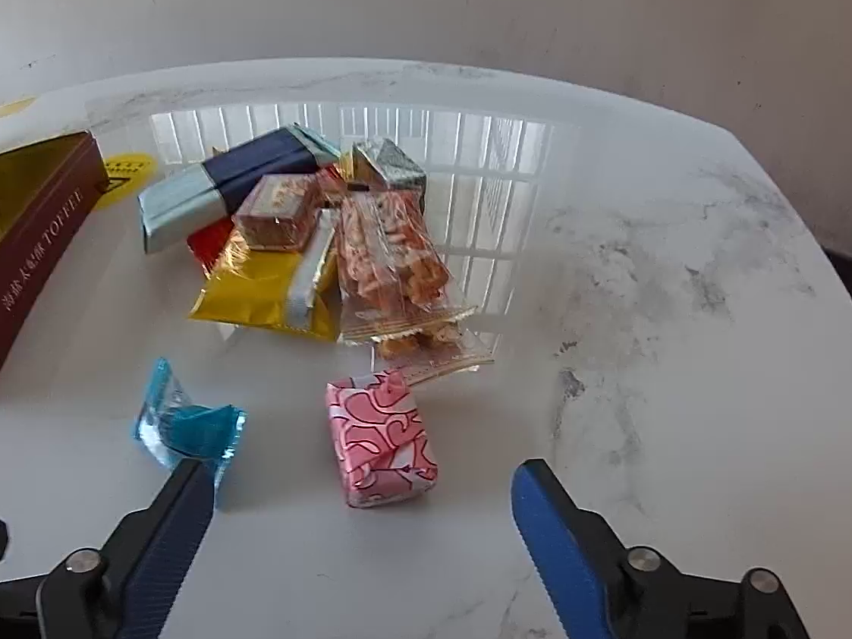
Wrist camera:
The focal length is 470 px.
Q1. If the arm was aimed at the pink patterned candy at <380, 438> but stopped at the blue-wrapped candy at <185, 425>, on which side of its target did it miss, right or left?
A1. left

Q2. Suppose a calibration error shifted a marker from the pink patterned candy at <380, 438> to the blue-wrapped candy at <185, 425>. In which direction is the shift, left or right?
A2. left

